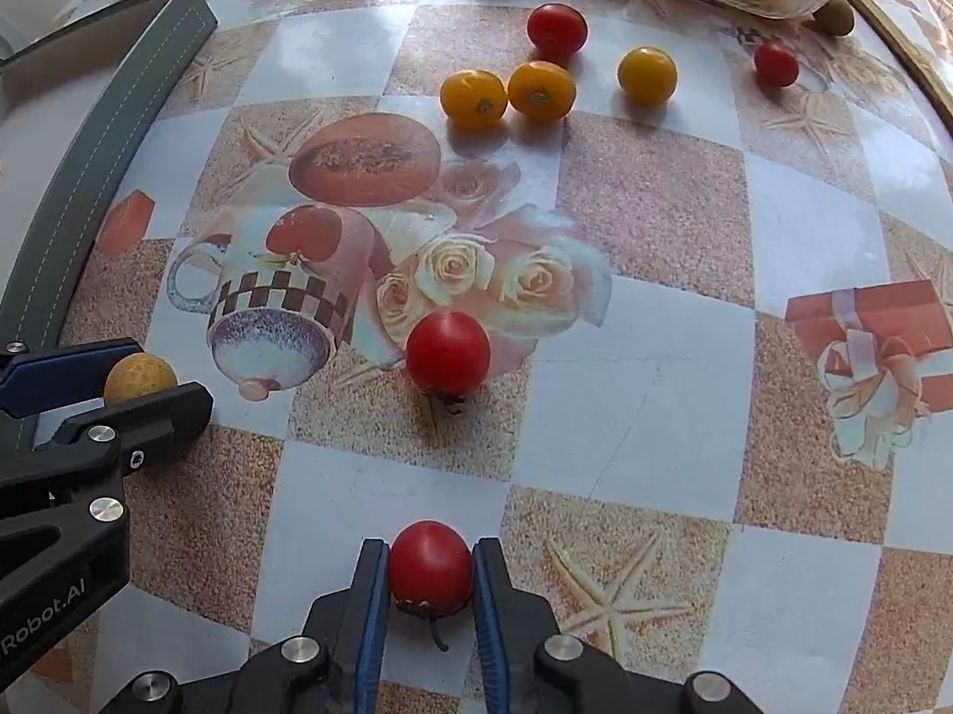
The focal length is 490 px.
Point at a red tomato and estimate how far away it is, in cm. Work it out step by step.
Pixel: (430, 566)
Edges: (410, 615), (453, 529)
Span in pixels = √((453 − 410)² + (615 − 529)²) = 96 px
Physical span ≈ 2.3 cm
Distance from the camera = focal length × physical span / span in pixels = 490 × 2.3 / 96 = 11.7 cm
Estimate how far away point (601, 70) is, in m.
0.138
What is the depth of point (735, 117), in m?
0.129
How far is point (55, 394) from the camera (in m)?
0.120
